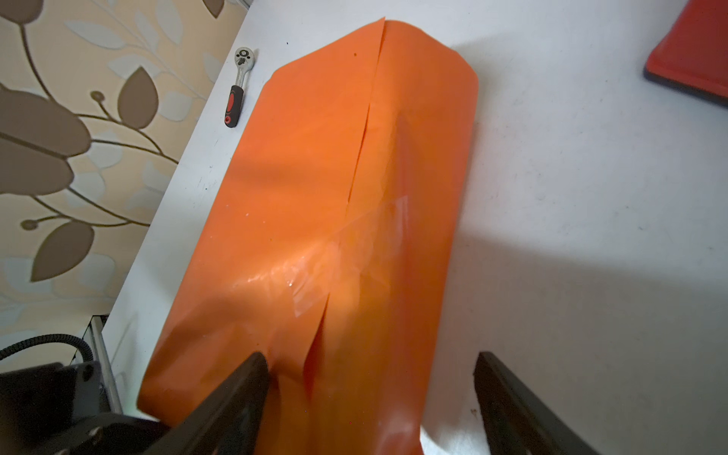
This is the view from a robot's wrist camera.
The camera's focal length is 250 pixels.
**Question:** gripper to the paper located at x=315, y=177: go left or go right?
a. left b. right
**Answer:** a

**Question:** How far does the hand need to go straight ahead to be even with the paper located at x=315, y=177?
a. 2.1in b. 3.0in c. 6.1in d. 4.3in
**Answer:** a

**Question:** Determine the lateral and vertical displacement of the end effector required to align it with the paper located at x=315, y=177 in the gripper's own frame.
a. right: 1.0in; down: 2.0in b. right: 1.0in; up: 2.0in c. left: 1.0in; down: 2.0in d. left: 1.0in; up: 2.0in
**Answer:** d

